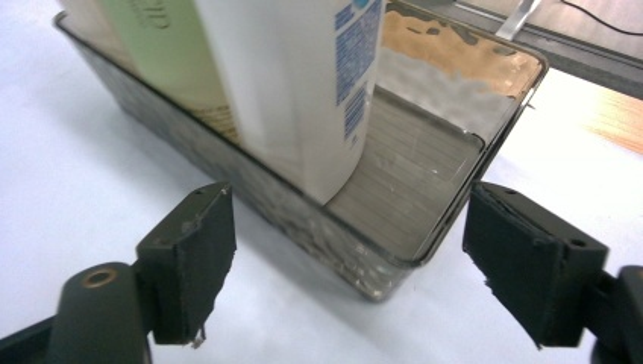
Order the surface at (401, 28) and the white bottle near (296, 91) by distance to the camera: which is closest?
The white bottle near (296, 91).
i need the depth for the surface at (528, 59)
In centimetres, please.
19.0 centimetres.
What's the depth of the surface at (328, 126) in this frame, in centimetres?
15.5 centimetres.
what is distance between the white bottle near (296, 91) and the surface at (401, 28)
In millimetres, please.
141 millimetres.
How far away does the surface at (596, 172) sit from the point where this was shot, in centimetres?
23.3 centimetres.
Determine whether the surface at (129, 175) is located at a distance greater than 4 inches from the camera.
Yes.
